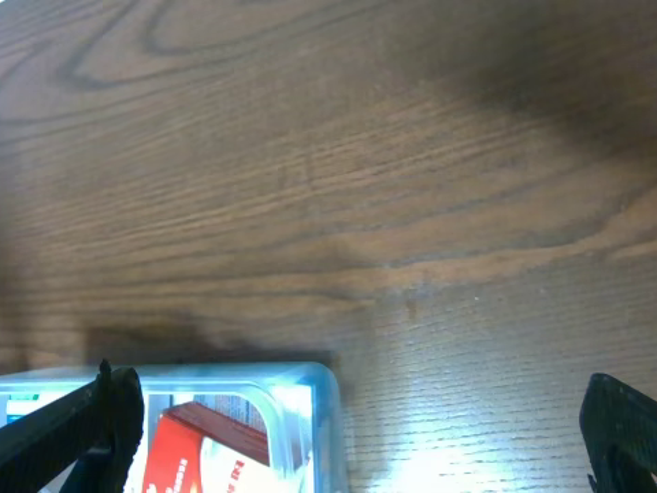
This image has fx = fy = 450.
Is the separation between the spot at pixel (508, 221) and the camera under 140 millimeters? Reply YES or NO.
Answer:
NO
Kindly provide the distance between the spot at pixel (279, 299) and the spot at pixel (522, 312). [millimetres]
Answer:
roughly 158 millimeters
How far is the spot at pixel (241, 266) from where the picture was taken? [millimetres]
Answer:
roughly 326 millimeters
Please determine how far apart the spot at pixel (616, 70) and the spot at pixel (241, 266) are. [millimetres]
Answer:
roughly 267 millimeters
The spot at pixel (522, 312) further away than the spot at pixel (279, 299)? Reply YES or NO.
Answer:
NO
